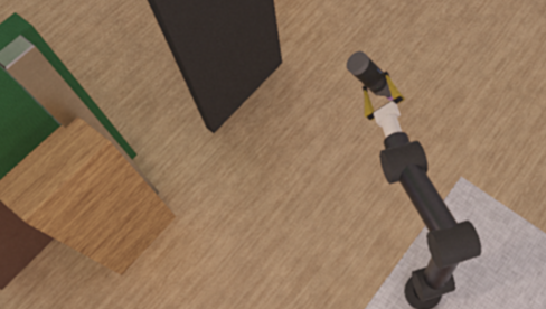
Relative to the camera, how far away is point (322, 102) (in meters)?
2.681

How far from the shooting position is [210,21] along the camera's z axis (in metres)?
2.096

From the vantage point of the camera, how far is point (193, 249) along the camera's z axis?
2.422m

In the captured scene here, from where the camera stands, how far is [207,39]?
214.8cm

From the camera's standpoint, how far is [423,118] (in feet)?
8.495

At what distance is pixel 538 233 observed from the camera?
5.076 feet

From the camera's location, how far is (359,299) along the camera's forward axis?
7.367ft

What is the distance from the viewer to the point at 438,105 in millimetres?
2611
